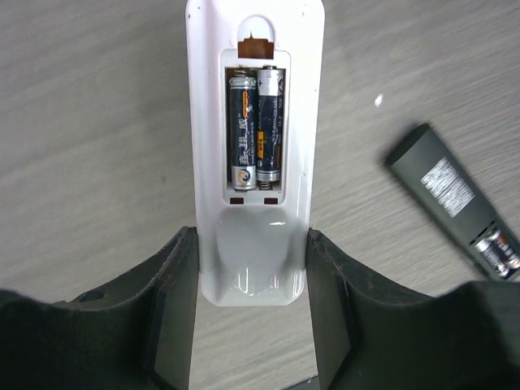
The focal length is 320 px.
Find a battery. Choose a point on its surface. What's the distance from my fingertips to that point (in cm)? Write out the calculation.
Where the fingertips would meet: pixel (253, 235), depth ≈ 14.9 cm
Battery: pixel (270, 77), depth ≈ 11.6 cm
Ahead = object depth - fingertip depth = 11.6 - 14.9 = -3.3 cm
Right of the fingertips ≈ 0.7 cm
Down from the fingertips ≈ -6.1 cm
Distance = √(ahead² + right² + down²) = √((-3.3)² + 0.7² + (-6.1)²) = 7.0 cm
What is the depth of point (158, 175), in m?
0.195
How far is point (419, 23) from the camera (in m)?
0.196
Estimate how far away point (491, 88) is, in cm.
21.4
